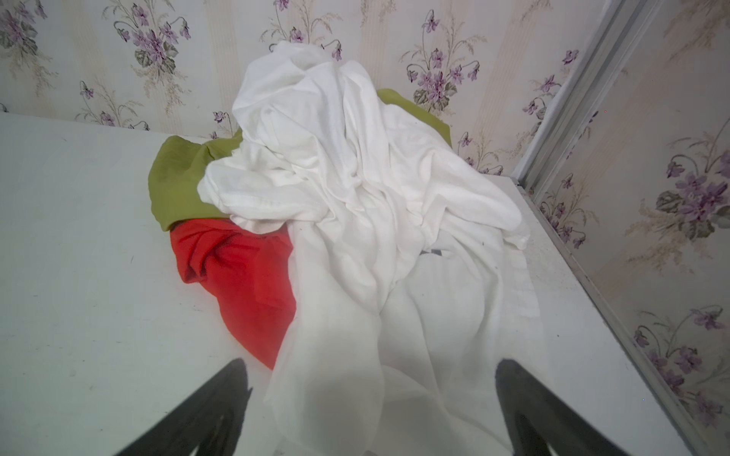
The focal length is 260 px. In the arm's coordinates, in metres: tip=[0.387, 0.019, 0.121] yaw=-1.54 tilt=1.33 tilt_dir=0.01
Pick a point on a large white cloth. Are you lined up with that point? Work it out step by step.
Large white cloth: at (394, 347)
Where the gripper would land if lowered vertically: (349, 446)
Error right in the picture ≈ 0.030 m
Error up in the picture ≈ 0.052 m
Picture right, in the arm's axes = (cos(yaw), sin(yaw)) = (cos(-1.54), sin(-1.54)) = (0.031, -1.000)
Picture up, in the arm's axes = (-sin(yaw), cos(yaw)) = (1.000, 0.031)
Move = error right * picture right + error up * picture up = 0.030 * (0.031, -1.000) + 0.052 * (1.000, 0.031) = (0.053, -0.028) m
Goal = tip + move = (0.387, 0.019) + (0.053, -0.028) = (0.440, -0.009) m
Length of the move = sqrt(0.053^2 + (-0.028)^2) = 0.060 m
Lined up (within 0.02 m)? 0.060 >= 0.02, so no
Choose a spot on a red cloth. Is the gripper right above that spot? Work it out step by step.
Red cloth: at (237, 262)
Where the gripper would land if lowered vertically: (349, 446)
Error right in the picture ≈ -0.110 m
Error up in the picture ≈ 0.119 m
Picture right, in the arm's axes = (cos(yaw), sin(yaw)) = (cos(-1.54), sin(-1.54)) = (0.031, -1.000)
Picture up, in the arm's axes = (-sin(yaw), cos(yaw)) = (1.000, 0.031)
Move = error right * picture right + error up * picture up = -0.110 * (0.031, -1.000) + 0.119 * (1.000, 0.031) = (0.116, 0.114) m
Goal = tip + move = (0.387, 0.019) + (0.116, 0.114) = (0.503, 0.133) m
Length of the move = sqrt(0.116^2 + 0.114^2) = 0.163 m
Lined up (within 0.02 m)? 0.163 >= 0.02, so no
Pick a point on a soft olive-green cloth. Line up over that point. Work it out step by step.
Soft olive-green cloth: at (183, 159)
Where the gripper would land if lowered vertically: (349, 446)
Error right in the picture ≈ -0.230 m
Error up in the picture ≈ 0.266 m
Picture right, in the arm's axes = (cos(yaw), sin(yaw)) = (cos(-1.54), sin(-1.54)) = (0.031, -1.000)
Picture up, in the arm's axes = (-sin(yaw), cos(yaw)) = (1.000, 0.031)
Move = error right * picture right + error up * picture up = -0.230 * (0.031, -1.000) + 0.266 * (1.000, 0.031) = (0.259, 0.238) m
Goal = tip + move = (0.387, 0.019) + (0.259, 0.238) = (0.646, 0.257) m
Length of the move = sqrt(0.259^2 + 0.238^2) = 0.352 m
Lined up before moving (within 0.02 m)? 0.352 >= 0.02, so no
